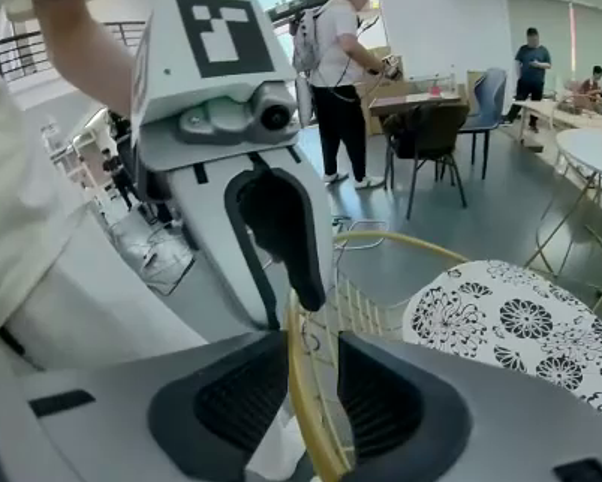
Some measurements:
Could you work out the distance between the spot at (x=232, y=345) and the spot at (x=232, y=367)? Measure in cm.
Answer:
My estimate is 1.8 centimeters.
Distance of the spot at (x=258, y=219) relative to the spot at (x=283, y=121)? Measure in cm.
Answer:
7.7 centimeters
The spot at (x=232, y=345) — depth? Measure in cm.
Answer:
That's 8.9 centimeters.
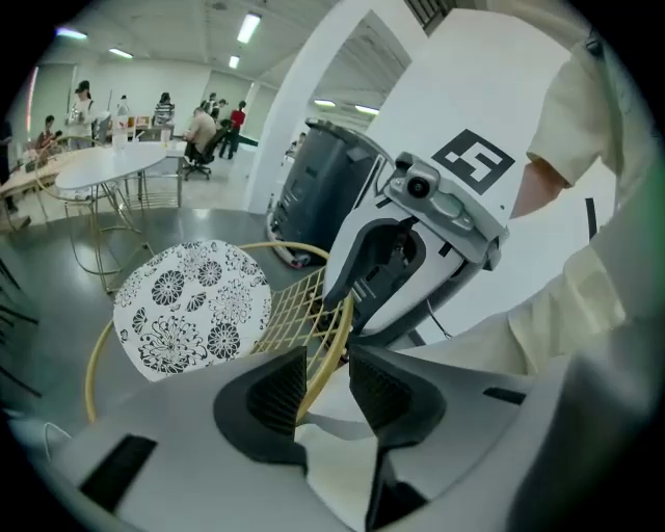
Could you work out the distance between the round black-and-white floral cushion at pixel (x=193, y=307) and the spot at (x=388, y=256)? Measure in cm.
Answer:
My estimate is 45.3 centimeters.
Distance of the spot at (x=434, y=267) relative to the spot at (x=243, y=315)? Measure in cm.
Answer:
42.9 centimeters
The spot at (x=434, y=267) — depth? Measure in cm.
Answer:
That's 10.7 centimeters.
